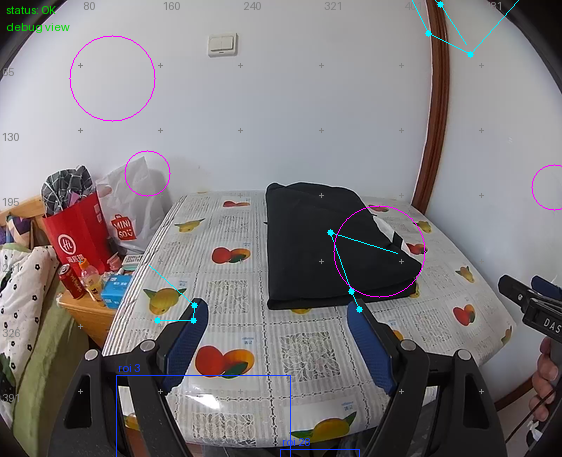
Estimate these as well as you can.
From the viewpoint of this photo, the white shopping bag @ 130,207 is 56.0 centimetres away.
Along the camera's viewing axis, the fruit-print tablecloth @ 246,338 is 29.0 centimetres out.
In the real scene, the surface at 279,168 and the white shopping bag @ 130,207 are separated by 50.2 centimetres, point to point.
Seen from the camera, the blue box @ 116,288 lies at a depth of 46.6 centimetres.
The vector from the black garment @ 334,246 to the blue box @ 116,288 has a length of 57.0 centimetres.
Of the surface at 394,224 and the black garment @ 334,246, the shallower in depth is the black garment @ 334,246.
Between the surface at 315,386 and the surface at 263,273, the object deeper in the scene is the surface at 263,273.
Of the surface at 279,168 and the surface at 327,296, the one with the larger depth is the surface at 279,168.
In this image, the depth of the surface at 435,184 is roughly 68.7 centimetres.
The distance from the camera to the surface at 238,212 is 58.9 centimetres.
